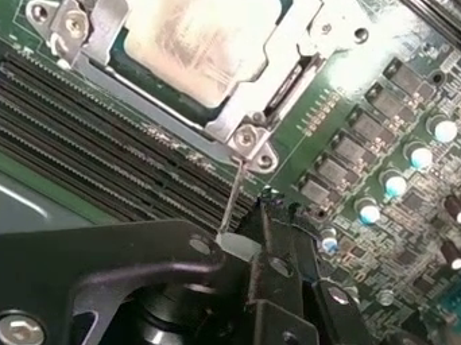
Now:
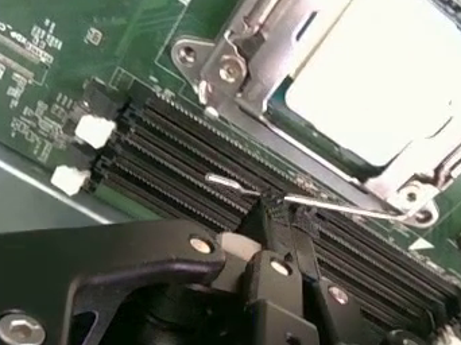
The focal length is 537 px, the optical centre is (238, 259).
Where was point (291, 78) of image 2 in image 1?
[127, 29]
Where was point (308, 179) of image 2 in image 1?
[159, 130]
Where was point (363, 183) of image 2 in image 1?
[204, 128]
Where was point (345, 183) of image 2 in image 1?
[190, 130]
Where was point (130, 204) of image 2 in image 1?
[0, 157]
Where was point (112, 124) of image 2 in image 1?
out of view
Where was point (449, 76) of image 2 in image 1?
[258, 23]
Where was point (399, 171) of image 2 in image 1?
[232, 115]
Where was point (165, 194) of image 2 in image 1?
[33, 149]
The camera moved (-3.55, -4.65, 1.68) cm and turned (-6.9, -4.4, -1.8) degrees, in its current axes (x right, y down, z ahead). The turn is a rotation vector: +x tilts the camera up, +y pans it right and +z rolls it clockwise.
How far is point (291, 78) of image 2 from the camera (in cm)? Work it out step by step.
Match in image 1: (127, 29)
Lens distortion: small
Without the rotation = (127, 29) rotated by (6.9, 4.4, 1.8) degrees = (173, -51)
Disparity in y = -51 − 78 = -129 px
Pixels from centre = -51 − 259 = -310 px
Depth = (focal length × move down − pixels from centre × move ahead) ÷ disparity = (537 × (-4.65) − (-310) × 1.68) ÷ (-129) = (-2497.05 − (-520.8)) ÷ (-129) = -1976.25 ÷ (-129) = 15.3 cm
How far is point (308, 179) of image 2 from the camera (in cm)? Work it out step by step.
Match in image 1: (159, 130)
Lens distortion: small
Without the rotation = (159, 130) rotated by (6.9, 4.4, 1.8) degrees = (204, 59)
Disparity in y = 59 − 179 = -120 px
Pixels from centre = 59 − 259 = -200 px
Depth = (focal length × move down − pixels from centre × move ahead) ÷ disparity = (537 × (-4.65) − (-200) × 1.68) ÷ (-120) = (-2497.05 − (-336)) ÷ (-120) = -2161.05 ÷ (-120) = 18.0 cm
